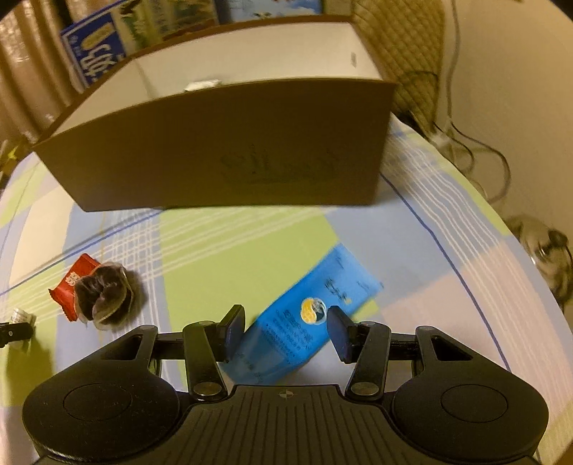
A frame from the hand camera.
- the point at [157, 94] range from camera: 36.8 centimetres
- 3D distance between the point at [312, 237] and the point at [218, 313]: 9.4 centimetres
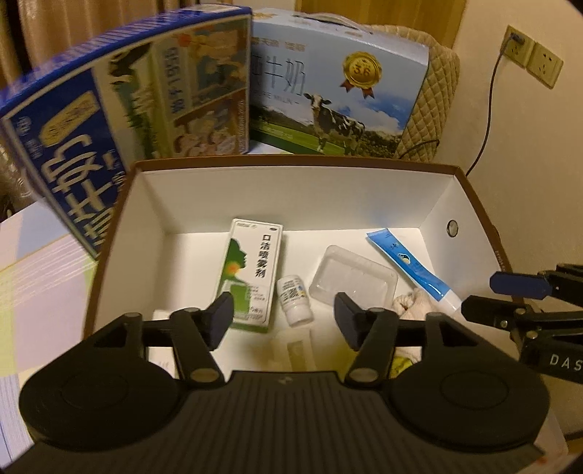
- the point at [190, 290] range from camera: 27.7 centimetres
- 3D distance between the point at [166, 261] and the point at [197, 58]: 22.7 centimetres
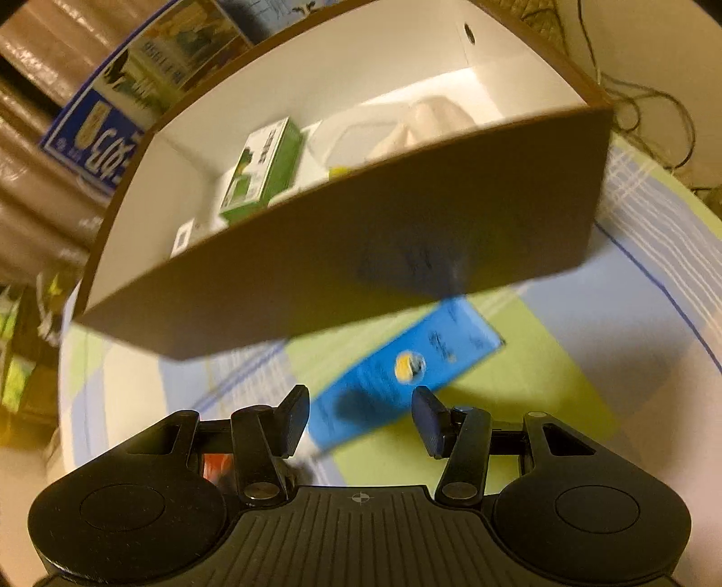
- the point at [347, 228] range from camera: 12.8 centimetres
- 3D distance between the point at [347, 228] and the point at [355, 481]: 14.4 centimetres
